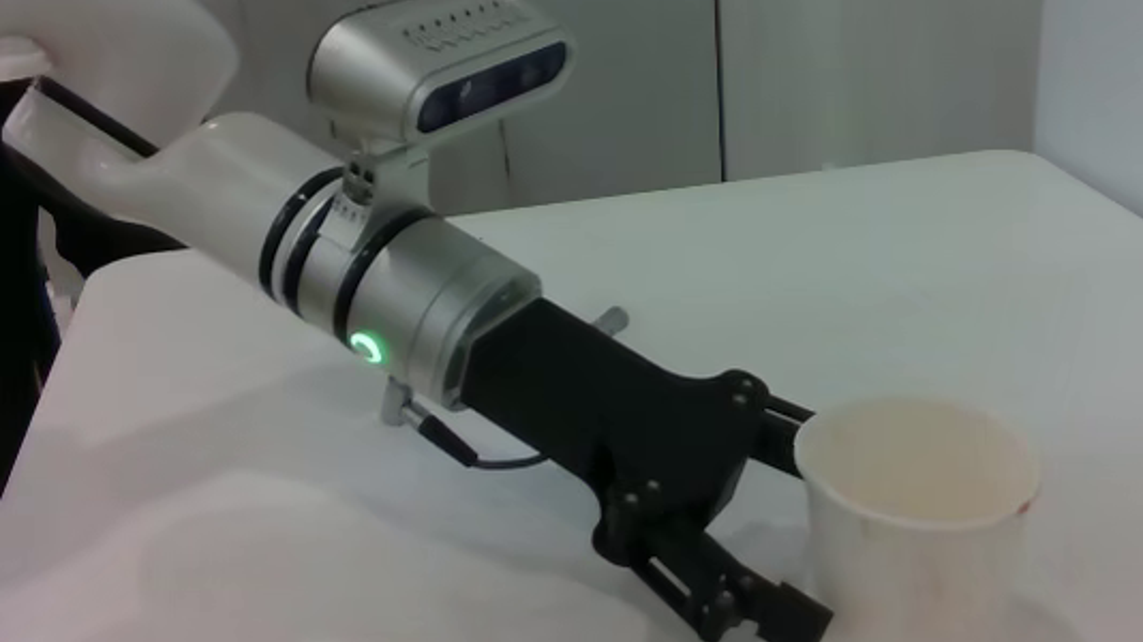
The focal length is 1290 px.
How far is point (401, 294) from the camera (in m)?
0.48
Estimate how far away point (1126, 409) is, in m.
0.64
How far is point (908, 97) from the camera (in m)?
1.46
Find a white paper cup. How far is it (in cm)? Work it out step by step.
Pixel: (921, 551)
Edges: (814, 560), (1015, 560)
Size in pixels = 1015 − 814 = 201 px
Real size ≈ 6.7 cm
Depth = focal length × real size ÷ size in pixels = 1290 × 6.7 ÷ 201 = 43.0 cm
